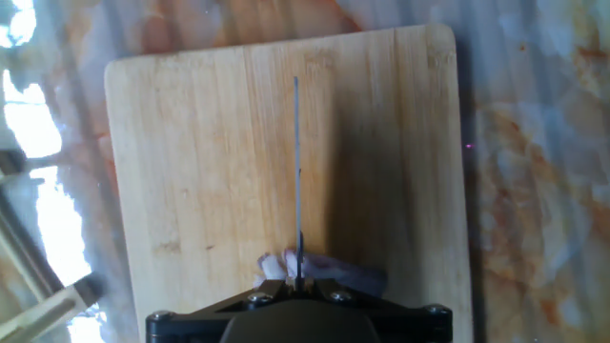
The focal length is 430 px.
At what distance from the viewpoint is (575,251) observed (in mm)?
305

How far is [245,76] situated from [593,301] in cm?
29.1

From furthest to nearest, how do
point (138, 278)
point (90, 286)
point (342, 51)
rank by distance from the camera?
point (90, 286) → point (138, 278) → point (342, 51)

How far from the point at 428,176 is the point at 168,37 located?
20.4 cm

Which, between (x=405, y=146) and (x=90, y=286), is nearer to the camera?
(x=405, y=146)

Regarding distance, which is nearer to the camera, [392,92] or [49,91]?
[392,92]

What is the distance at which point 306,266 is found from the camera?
0.285 metres

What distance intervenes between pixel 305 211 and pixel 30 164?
20.6 cm

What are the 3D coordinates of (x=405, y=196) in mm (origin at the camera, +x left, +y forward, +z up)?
(-66, 289, -20)

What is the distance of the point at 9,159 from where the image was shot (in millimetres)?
317

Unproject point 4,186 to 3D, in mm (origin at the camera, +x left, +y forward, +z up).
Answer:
(226, 321, -14)

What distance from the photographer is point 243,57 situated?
0.285 m

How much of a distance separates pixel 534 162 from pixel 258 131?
19.1 cm

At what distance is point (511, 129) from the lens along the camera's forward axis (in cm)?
29.8

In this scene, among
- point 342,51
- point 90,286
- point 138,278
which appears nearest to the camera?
point 342,51

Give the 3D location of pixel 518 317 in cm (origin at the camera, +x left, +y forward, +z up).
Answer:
(-15.2, 31.2, -10.8)

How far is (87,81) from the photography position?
31.0cm

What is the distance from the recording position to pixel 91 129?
0.313 meters

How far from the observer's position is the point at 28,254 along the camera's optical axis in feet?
1.058

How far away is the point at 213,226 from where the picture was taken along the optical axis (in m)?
0.297

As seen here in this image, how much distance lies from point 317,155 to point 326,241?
0.059 m
